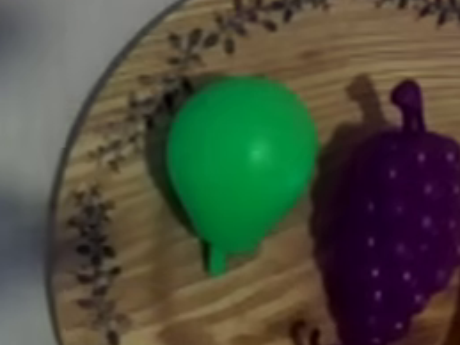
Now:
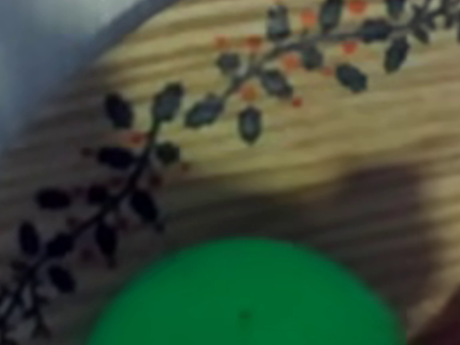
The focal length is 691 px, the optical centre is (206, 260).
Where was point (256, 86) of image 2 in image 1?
[231, 29]
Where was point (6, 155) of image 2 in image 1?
[123, 59]
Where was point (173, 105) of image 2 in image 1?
[197, 37]
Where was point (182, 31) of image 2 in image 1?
[199, 7]
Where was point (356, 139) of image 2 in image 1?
[275, 53]
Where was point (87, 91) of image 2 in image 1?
[161, 31]
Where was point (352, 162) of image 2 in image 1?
[275, 64]
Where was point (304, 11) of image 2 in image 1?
out of view
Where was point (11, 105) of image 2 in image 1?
[118, 47]
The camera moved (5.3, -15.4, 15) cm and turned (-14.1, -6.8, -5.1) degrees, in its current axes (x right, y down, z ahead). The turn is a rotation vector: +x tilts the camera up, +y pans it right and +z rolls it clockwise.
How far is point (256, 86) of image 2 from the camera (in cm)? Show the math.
Same point in image 1: (231, 29)
Lens distortion: too large to triangulate
Depth by eye ≈ 14.5 cm
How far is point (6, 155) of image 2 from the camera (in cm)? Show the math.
Same point in image 1: (123, 59)
Lens distortion: too large to triangulate
Depth by eye ≈ 14.7 cm
